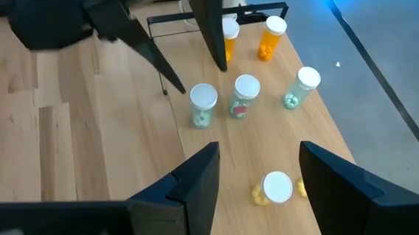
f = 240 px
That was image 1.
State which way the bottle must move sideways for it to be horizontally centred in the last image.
Left.

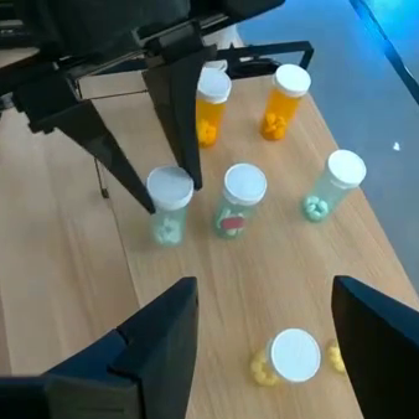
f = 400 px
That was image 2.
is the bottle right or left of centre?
Right.

